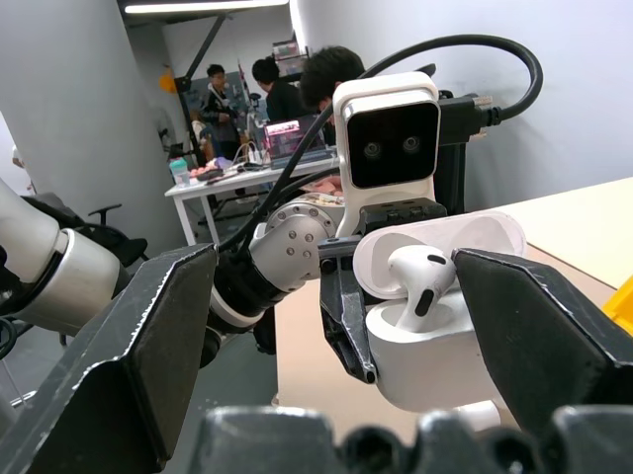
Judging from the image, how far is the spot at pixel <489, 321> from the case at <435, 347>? 23 millimeters
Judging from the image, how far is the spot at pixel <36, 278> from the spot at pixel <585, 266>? 561 millimeters
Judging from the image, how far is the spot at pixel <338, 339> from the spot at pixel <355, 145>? 84 millimeters
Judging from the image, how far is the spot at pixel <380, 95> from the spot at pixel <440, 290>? 100 millimeters
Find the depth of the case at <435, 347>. 107 millimeters
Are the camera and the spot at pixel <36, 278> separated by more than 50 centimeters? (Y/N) N
